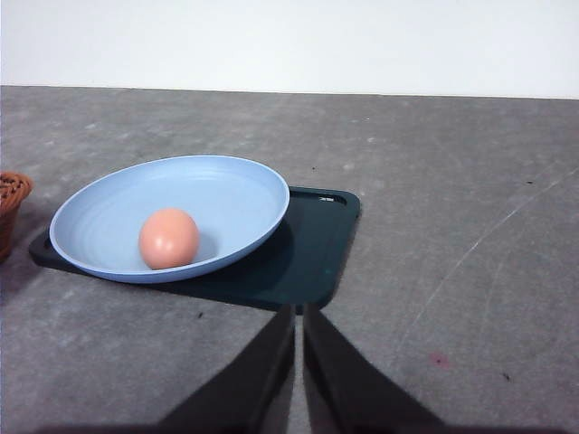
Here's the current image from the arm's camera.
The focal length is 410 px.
[INFO] width of the pinkish-tan egg in scene: 0.04 m
[INFO] the pinkish-tan egg observed depth: 0.30 m
